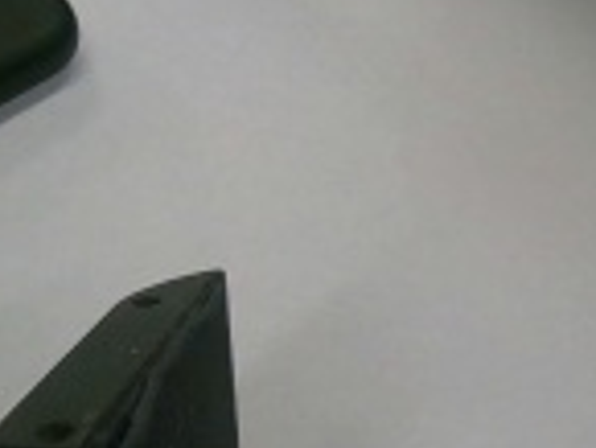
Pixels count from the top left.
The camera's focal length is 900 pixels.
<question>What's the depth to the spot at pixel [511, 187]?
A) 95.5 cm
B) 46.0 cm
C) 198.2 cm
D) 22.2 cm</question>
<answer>D</answer>
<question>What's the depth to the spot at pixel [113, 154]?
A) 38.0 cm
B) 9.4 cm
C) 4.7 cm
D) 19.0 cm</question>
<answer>D</answer>
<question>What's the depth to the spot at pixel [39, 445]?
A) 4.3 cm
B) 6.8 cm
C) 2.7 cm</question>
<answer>B</answer>
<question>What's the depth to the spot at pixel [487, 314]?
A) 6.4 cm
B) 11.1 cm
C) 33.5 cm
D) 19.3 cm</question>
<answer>D</answer>
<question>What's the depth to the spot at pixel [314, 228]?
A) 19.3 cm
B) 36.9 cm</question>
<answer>A</answer>
